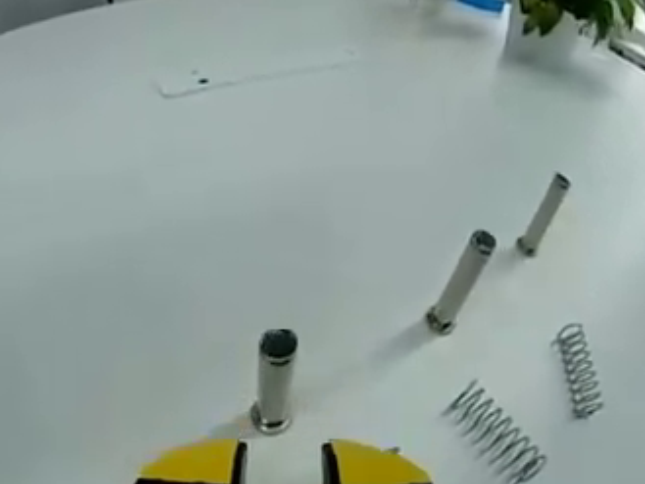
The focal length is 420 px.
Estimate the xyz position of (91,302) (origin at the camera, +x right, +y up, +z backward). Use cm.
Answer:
(-11.6, -3.0, -18.5)

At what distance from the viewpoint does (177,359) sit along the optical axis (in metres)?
0.171

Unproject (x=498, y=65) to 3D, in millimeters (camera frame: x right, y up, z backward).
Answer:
(298, 294, -604)

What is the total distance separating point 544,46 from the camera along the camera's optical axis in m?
0.641

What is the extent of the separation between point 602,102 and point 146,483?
829mm

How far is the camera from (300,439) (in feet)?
0.500

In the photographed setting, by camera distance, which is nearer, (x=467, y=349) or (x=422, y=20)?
(x=467, y=349)

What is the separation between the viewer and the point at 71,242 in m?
0.213

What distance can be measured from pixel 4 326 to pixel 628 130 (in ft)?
2.591

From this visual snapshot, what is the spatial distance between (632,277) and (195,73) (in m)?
0.458

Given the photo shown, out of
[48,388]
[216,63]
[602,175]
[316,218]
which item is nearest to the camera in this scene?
[48,388]

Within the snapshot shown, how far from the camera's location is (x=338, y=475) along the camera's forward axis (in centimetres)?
8.8

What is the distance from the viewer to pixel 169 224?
23.4 centimetres

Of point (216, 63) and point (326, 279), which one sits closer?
point (326, 279)

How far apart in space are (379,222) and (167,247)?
0.128 meters

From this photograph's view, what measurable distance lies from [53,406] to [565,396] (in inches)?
9.65

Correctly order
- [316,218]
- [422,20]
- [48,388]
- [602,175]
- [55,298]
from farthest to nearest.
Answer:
[422,20]
[602,175]
[316,218]
[55,298]
[48,388]

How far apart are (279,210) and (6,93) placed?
15.88 inches

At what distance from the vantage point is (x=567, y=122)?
465 millimetres

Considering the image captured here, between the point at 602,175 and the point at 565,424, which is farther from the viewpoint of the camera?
the point at 602,175

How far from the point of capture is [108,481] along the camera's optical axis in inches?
4.93

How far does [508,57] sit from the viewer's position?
67.0 centimetres

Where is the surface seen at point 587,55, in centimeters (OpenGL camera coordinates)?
(82.7, 57.6, -99.8)
